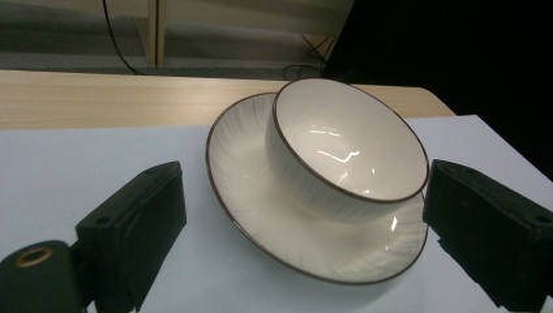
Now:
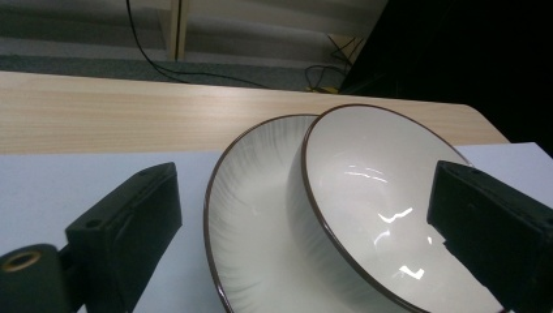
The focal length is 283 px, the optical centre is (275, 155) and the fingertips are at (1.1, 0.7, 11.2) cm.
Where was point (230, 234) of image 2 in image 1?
[226, 178]
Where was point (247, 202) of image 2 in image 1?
[236, 158]
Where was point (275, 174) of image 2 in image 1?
[257, 138]
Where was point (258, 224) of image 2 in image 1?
[247, 174]
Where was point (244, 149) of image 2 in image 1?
[231, 117]
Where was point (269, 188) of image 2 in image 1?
[252, 148]
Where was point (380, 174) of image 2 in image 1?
[335, 130]
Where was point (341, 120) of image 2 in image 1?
[301, 89]
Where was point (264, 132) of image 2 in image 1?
[246, 105]
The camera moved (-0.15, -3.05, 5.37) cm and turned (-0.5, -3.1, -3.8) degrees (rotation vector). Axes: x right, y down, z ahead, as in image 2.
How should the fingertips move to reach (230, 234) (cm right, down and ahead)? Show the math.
Match in image 1: (226, 178)
Lens distortion: small
With the camera's turn undone = (226, 178) rotated by (0.5, 3.1, 3.8) degrees = (240, 173)
Disparity in y = 173 - 234 = -61 px
Pixels from centre = 173 - 155 = 18 px
Depth = (focal length · move down - pixels from centre · move ahead) / disparity = (283 · (-3.05) - 18 · 5.37) / (-61) = (-863.15 - 96.66) / (-61) = -959.81 / (-61) = 15.7 cm
Right of the camera = (x - centre x) · depth / focal length = (230 - 275) · 15.7 / 283 = -2.5 cm
Down from the camera = (y - centre y) · depth / focal length = (234 - 155) · 15.7 / 283 = 4.4 cm
From the fingertips = (right, down, depth) - fingertips = (-2.5, 4.4, 15.7) - (1.1, 0.7, 11.2) = (-3.6, 3.7, 4.5) cm
Would the fingertips close on that exact spot? no
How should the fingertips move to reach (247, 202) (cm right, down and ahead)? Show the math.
Match in image 1: (236, 158)
Lens distortion: small
With the camera's turn undone = (236, 158) rotated by (0.5, 3.1, 3.8) degrees = (251, 153)
Disparity in y = 153 - 202 = -49 px
Pixels from centre = 153 - 155 = -2 px
Depth = (focal length · move down - pixels from centre · move ahead) / disparity = (283 · (-3.05) - (-2) · 5.37) / (-49) = (-863.15 - (-10.74)) / (-49) = -852.41 / (-49) = 17.4 cm
Right of the camera = (x - centre x) · depth / focal length = (247 - 275) · 17.4 / 283 = -1.7 cm
Down from the camera = (y - centre y) · depth / focal length = (202 - 155) · 17.4 / 283 = 2.9 cm
From the fingertips = (right, down, depth) - fingertips = (-1.7, 2.9, 17.4) - (1.1, 0.7, 11.2) = (-2.8, 2.2, 6.2) cm
Would the fingertips close on that exact spot? no
